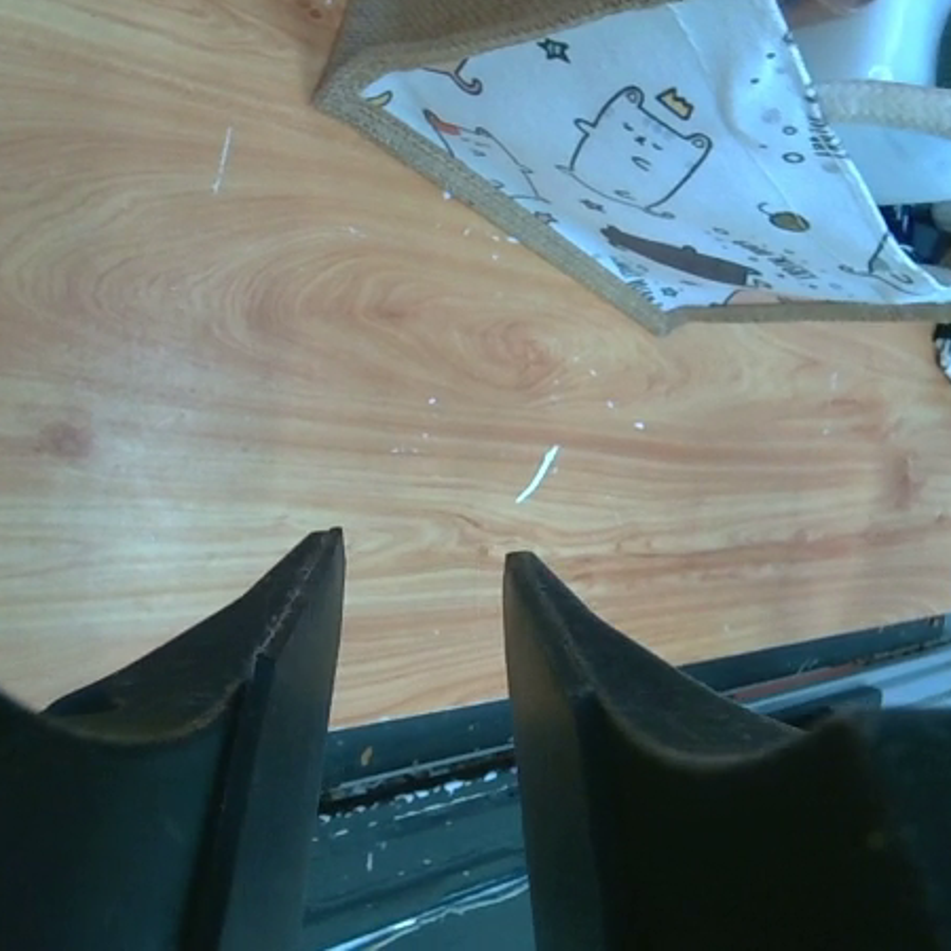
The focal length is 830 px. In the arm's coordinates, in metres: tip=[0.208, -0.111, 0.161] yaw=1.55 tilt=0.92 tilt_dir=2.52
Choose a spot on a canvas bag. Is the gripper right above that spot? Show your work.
Canvas bag: at (597, 89)
Going straight down, the gripper lands at: (147, 442)
Gap right in the picture ≈ 0.094 m
Gap up in the picture ≈ 0.105 m
Picture right, in the arm's axes = (cos(yaw), sin(yaw)) = (cos(1.55), sin(1.55)) = (0.021, 1.000)
Picture up, in the arm's axes = (-sin(yaw), cos(yaw)) = (-1.000, 0.021)
Move = gap right × picture right + gap up × picture up = 0.094 × (0.021, 1.000) + 0.105 × (-1.000, 0.021) = (-0.103, 0.096) m
Target = tip + move = (0.208, -0.111) + (-0.103, 0.096) = (0.105, -0.015) m
Length of the move = √((-0.103)² + 0.096²) = 0.141 m
Lined up (within 0.02 m)? 0.141 ≥ 0.02, so no
